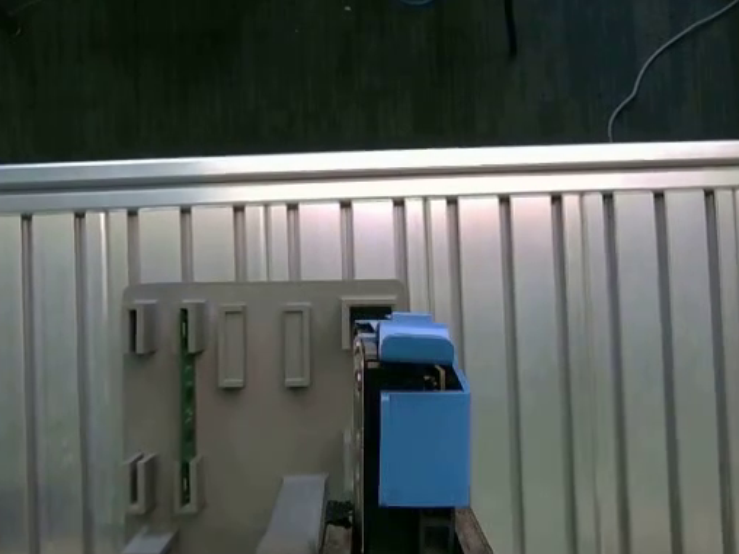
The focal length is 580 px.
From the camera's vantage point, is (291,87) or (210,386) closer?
(210,386)

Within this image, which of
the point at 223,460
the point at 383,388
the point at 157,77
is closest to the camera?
the point at 383,388

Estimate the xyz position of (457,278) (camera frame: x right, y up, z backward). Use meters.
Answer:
(0.066, -0.001, -0.433)

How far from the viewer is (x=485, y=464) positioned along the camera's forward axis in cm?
42.8

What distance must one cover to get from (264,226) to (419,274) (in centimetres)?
12.1

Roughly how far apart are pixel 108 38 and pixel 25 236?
1.056 metres

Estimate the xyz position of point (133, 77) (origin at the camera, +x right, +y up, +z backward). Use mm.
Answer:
(-530, 447, -1283)

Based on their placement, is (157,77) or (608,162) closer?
(608,162)

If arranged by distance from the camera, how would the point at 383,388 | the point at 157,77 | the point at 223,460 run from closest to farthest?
the point at 383,388
the point at 223,460
the point at 157,77

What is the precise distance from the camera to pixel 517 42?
1.309m

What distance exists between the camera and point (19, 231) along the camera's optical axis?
0.420m

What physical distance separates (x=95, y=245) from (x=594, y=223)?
0.373m

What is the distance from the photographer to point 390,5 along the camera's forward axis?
1.307 metres

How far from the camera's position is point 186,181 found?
42.4cm

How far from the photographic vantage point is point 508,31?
1302 millimetres

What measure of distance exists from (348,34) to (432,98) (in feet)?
0.788

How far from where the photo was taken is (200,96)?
4.213 feet

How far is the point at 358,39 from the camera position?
1301 mm

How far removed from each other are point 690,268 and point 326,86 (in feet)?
3.322

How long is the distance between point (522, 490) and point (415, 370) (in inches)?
13.68

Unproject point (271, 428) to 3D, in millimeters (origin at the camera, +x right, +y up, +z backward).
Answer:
(-71, -109, -414)

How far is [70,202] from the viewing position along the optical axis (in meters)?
0.421
